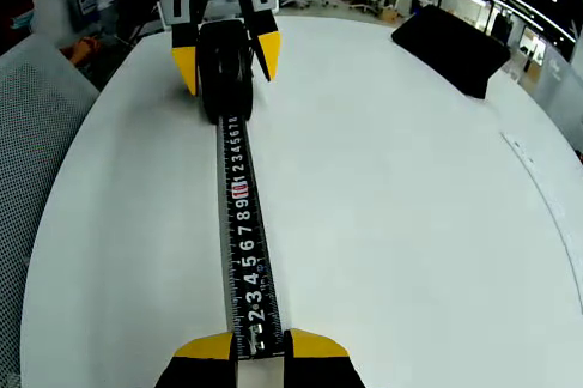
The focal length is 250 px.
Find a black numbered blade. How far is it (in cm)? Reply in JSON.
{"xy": [256, 331], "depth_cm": 11.3}
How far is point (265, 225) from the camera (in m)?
0.159
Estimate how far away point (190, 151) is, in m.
0.201
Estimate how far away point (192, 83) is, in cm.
20.8
